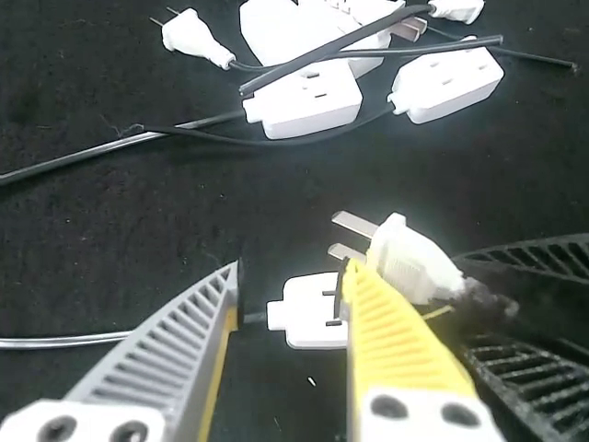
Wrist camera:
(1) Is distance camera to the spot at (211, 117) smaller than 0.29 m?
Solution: yes
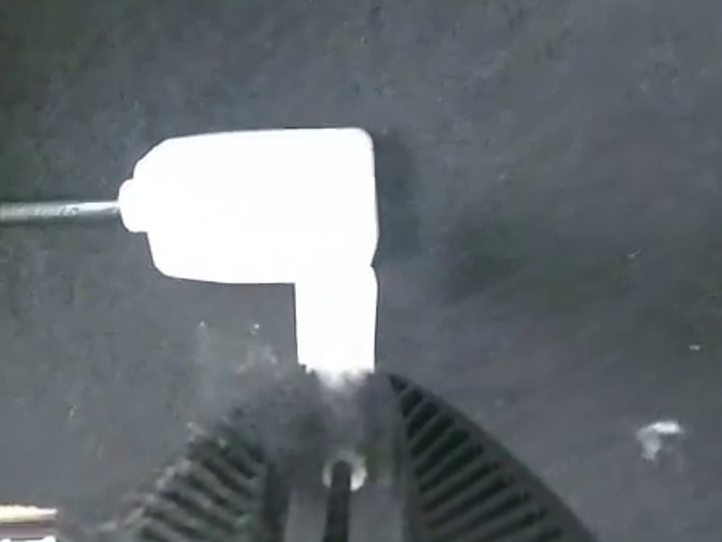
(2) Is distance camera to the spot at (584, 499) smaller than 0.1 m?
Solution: no
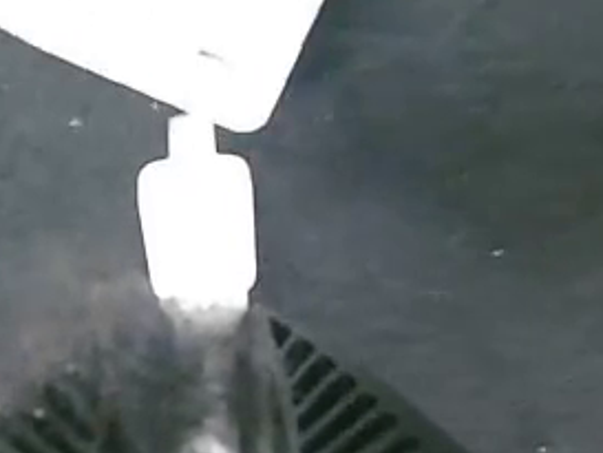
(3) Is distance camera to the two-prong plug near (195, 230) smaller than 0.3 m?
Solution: yes
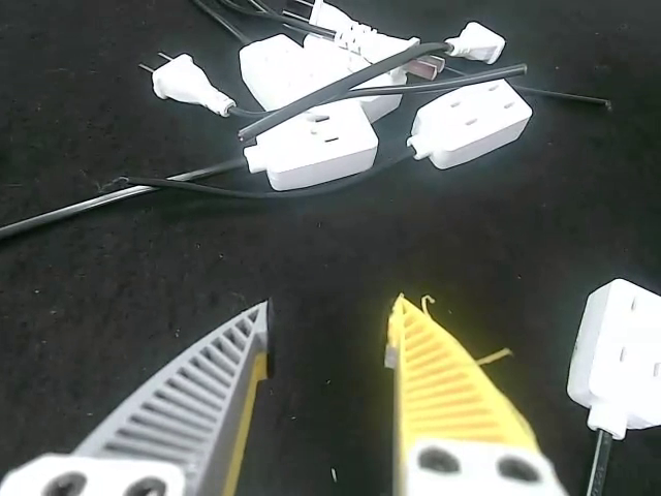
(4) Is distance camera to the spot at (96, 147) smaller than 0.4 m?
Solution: yes
